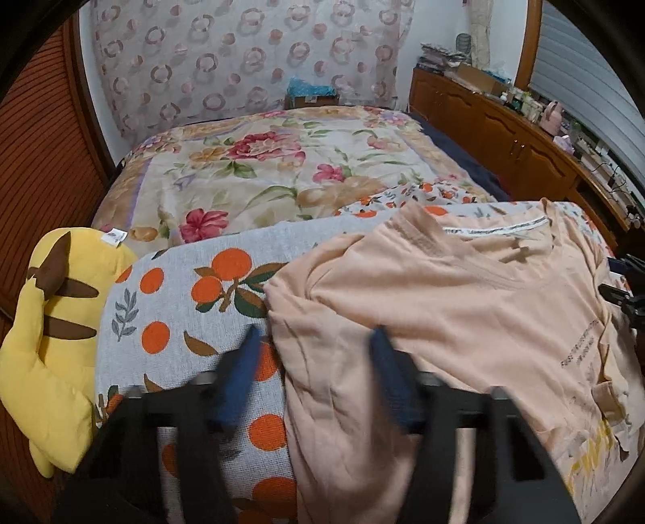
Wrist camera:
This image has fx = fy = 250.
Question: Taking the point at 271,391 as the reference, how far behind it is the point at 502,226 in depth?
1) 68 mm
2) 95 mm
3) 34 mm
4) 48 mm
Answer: 1) 68 mm

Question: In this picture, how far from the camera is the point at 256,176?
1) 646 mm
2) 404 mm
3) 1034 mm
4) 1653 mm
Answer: 1) 646 mm

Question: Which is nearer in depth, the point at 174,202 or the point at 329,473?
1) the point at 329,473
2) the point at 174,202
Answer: 1) the point at 329,473

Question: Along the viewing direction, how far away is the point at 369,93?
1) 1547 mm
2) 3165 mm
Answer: 1) 1547 mm

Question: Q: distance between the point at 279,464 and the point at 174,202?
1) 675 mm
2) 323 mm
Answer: 1) 675 mm

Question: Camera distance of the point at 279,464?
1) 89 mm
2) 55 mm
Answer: 1) 89 mm

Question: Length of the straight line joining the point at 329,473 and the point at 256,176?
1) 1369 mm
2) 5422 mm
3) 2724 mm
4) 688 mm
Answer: 4) 688 mm

